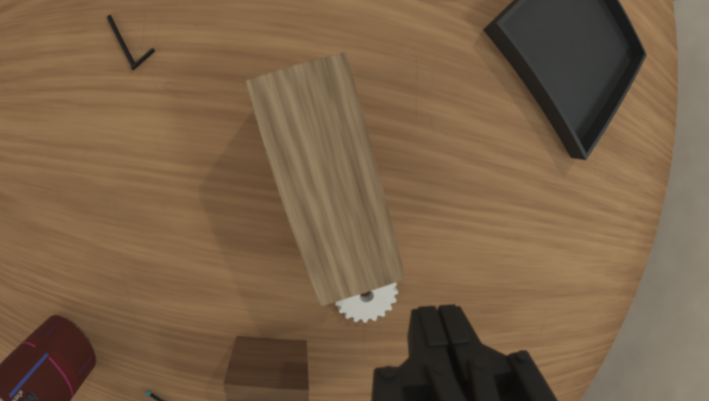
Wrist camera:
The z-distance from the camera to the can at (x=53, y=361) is 14.6 cm.
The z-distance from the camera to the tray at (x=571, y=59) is 21.0 cm.
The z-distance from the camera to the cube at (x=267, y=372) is 18.5 cm.
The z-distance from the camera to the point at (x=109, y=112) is 17.0 cm.
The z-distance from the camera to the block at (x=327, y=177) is 14.1 cm.
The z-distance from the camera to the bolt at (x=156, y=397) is 21.8 cm.
